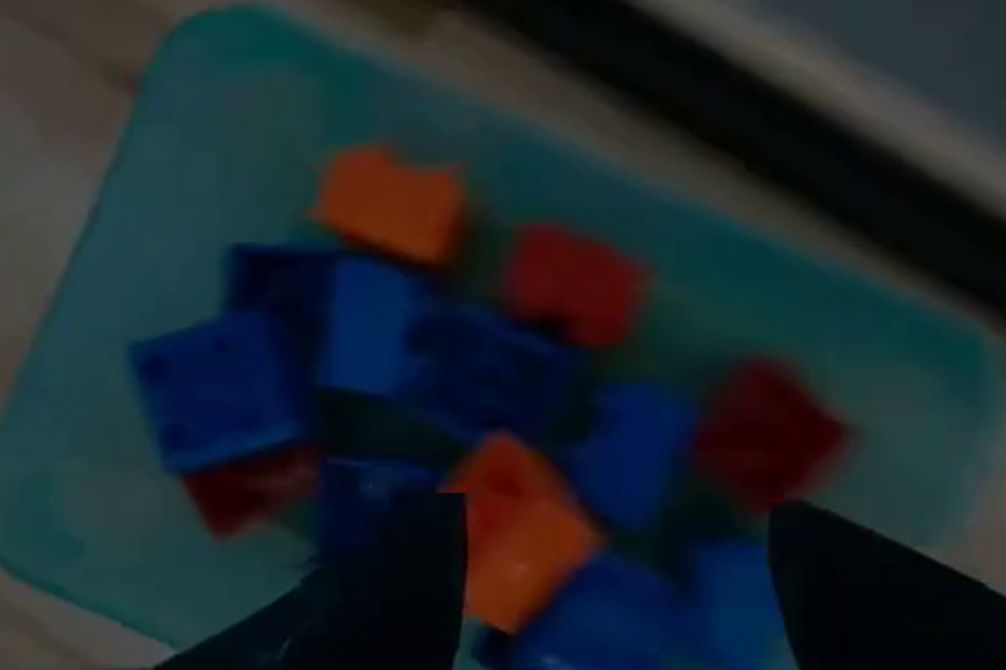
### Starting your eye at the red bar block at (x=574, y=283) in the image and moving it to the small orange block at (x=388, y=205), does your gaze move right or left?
Left

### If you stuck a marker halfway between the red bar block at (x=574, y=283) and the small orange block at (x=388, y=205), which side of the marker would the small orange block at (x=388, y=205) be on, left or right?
Left

